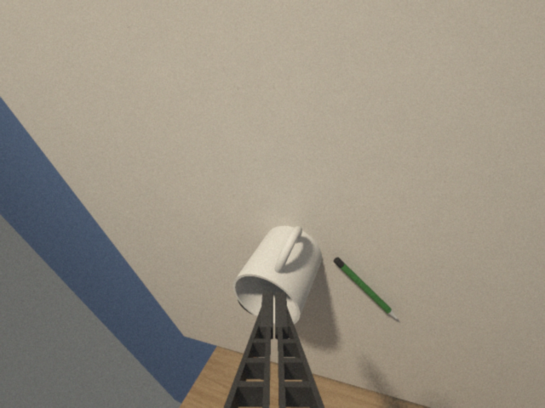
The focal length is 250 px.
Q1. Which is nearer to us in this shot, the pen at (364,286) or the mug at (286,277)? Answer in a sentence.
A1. I'd say the mug.

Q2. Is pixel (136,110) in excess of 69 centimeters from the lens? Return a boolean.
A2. False

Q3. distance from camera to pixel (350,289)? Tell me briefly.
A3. Estimated at 35 centimeters.

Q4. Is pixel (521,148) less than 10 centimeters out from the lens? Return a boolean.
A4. False

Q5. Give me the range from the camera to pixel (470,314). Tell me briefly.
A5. 29 centimeters.

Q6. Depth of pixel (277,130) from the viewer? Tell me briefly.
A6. Roughly 27 centimeters.

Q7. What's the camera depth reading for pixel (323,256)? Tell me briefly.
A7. About 34 centimeters from the camera.

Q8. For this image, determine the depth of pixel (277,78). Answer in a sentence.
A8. I'd estimate 24 centimeters.

